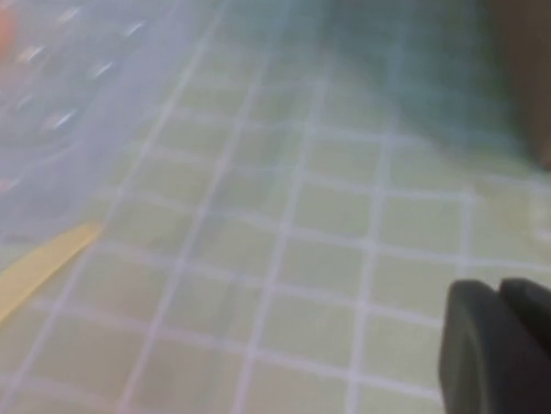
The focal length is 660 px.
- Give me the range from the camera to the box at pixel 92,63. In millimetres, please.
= 444
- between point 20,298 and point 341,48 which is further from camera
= point 341,48
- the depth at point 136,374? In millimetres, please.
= 291
